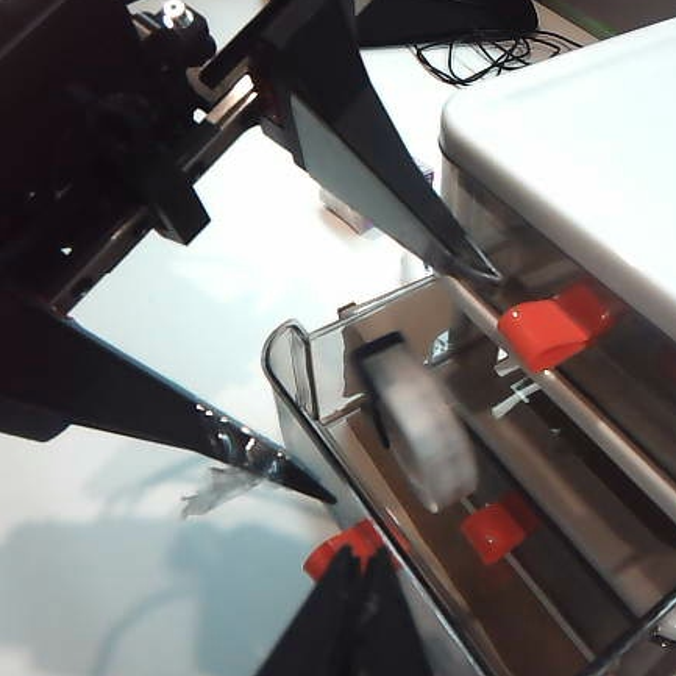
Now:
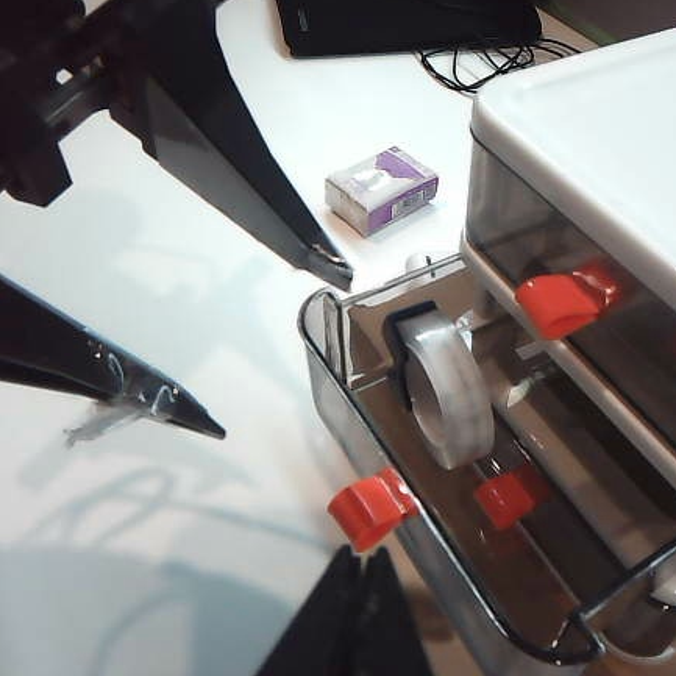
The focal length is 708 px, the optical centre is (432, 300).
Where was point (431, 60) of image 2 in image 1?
[426, 53]
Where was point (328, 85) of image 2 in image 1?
hidden
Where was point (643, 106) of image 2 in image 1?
[639, 111]
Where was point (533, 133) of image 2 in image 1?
[521, 142]
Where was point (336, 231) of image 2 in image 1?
[329, 232]
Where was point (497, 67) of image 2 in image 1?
[492, 61]
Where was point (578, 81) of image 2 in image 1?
[569, 85]
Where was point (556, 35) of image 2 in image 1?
[552, 27]
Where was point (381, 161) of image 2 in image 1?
hidden
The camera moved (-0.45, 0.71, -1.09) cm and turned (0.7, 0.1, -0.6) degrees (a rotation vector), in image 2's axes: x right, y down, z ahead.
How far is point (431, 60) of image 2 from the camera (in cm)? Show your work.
Same point in image 1: (426, 53)
Lens distortion: small
Without the rotation = (426, 53) rotated by (-0.7, -0.1, 0.6) degrees = (427, 63)
Disparity in x = 427 − 431 = -4 px, too small to triangulate
Depth by eye ≈ 75.9 cm
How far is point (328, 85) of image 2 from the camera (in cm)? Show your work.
Same point in image 1: hidden, so can't triangulate
Depth by eye ≈ 71.2 cm
